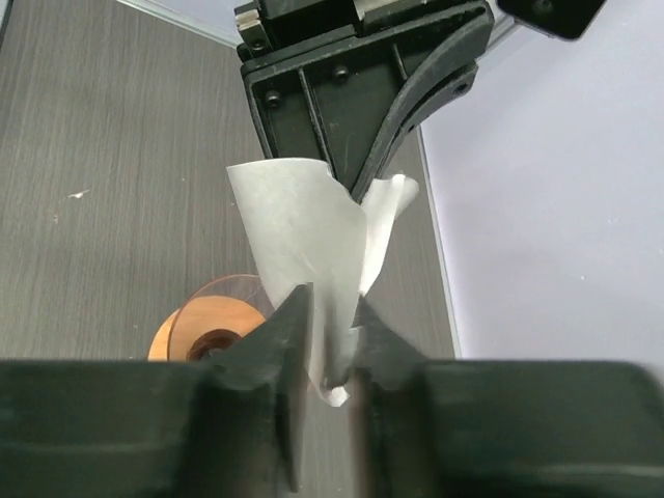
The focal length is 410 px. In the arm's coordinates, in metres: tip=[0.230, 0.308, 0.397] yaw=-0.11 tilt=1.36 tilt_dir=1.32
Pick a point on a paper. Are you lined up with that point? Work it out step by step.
Paper: pixel (309, 233)
Going straight down, the gripper lands at: (325, 298)
Error right in the picture ≈ -0.008 m
Error up in the picture ≈ 0.024 m
Picture right, in the arm's axes = (cos(yaw), sin(yaw)) = (cos(-0.11), sin(-0.11)) = (0.994, -0.110)
Picture up, in the arm's axes = (-sin(yaw), cos(yaw)) = (0.110, 0.994)
Move = error right × picture right + error up × picture up = -0.008 × (0.994, -0.110) + 0.024 × (0.110, 0.994) = (-0.005, 0.025) m
Goal = tip + move = (0.230, 0.308) + (-0.005, 0.025) = (0.225, 0.333) m
Distance to move = √((-0.005)² + 0.025²) = 0.025 m
Lined up (within 0.02 m)? 0.025 ≥ 0.02, so no
